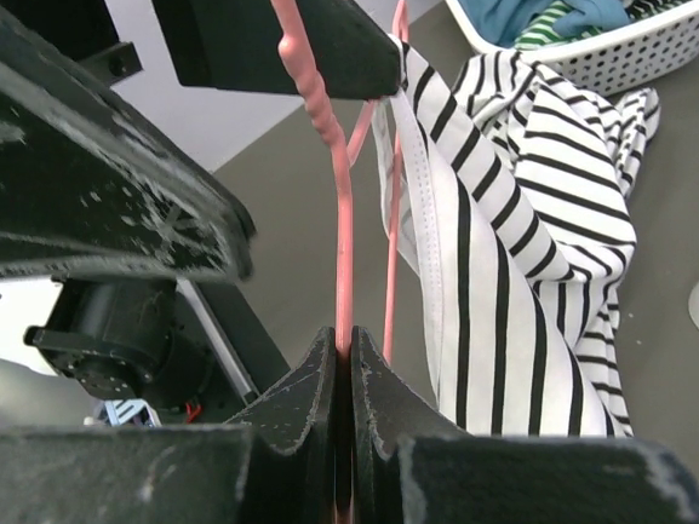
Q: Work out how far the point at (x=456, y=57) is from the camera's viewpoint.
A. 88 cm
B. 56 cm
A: B
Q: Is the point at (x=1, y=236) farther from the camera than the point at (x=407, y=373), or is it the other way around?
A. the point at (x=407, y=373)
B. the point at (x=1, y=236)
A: A
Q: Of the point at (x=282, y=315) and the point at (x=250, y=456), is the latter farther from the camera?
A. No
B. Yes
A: A
